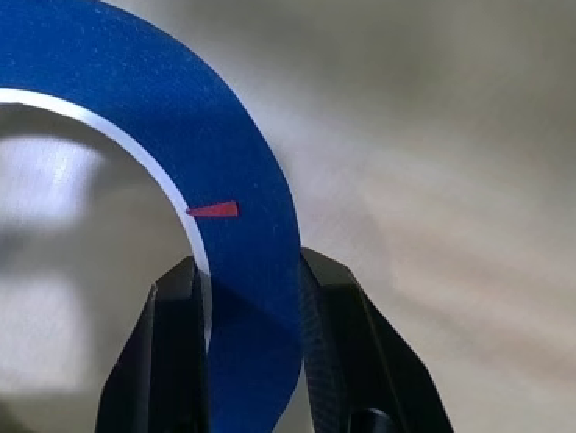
Estimate how far from the lens the point at (314, 14) is. -> 6.6 inches.
Along the viewing direction, how far away is the point at (378, 361)? -> 3.7 inches.
Using depth, how far is the point at (378, 361) from the point at (58, 147)? -> 3.9 inches.
